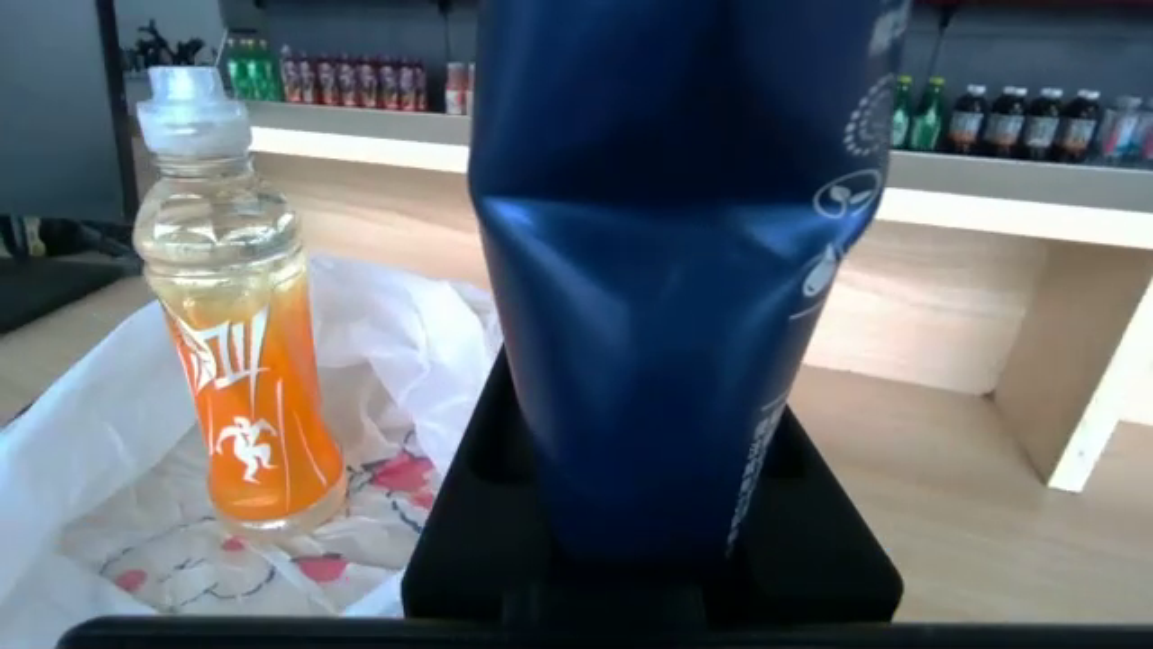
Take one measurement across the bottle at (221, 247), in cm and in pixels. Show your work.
True size ≈ 23.4 cm
Endpoints: (167, 67), (306, 530)
Apparent size = √((306 − 167)² + (530 − 67)²) = 483 px
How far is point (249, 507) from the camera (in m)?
0.312
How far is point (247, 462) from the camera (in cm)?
30.0
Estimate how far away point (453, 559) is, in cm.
7.0
